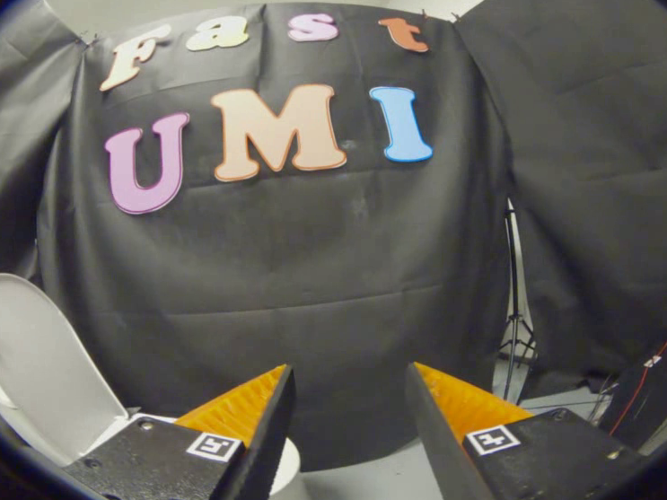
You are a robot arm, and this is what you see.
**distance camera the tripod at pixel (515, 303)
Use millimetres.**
977 millimetres

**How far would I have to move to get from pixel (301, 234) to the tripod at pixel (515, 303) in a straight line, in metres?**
0.90 metres

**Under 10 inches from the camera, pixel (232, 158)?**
no

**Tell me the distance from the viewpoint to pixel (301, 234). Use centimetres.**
72 centimetres

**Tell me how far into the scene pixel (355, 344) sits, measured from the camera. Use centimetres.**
71 centimetres

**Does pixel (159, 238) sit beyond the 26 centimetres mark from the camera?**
yes

